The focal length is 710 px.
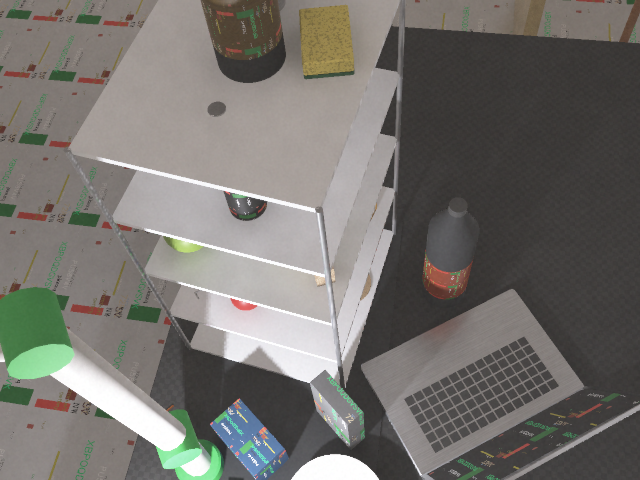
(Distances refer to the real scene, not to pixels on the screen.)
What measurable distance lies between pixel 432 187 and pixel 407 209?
0.080m

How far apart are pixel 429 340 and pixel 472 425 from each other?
17.8 centimetres

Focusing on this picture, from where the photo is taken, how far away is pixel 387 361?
135.5 cm

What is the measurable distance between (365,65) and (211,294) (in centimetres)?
56.2

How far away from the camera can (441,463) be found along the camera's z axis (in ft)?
4.112

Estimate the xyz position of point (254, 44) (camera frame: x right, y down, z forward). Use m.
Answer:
(-0.077, -0.229, 0.833)

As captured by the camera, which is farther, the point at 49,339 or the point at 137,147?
the point at 137,147

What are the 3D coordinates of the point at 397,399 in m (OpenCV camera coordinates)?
(0.144, 0.295, 1.316)

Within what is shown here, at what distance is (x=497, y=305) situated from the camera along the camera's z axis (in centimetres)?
139.6

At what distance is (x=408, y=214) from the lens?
1.533 metres

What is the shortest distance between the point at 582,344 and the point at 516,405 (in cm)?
18.8

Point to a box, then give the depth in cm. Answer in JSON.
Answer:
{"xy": [250, 440], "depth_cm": 123.0}

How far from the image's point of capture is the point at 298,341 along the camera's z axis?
1221mm

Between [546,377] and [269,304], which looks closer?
[269,304]

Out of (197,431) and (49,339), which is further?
(197,431)

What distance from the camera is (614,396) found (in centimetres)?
117.5

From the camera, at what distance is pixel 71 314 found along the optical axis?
2.214 m

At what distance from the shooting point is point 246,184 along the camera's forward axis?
2.654 feet
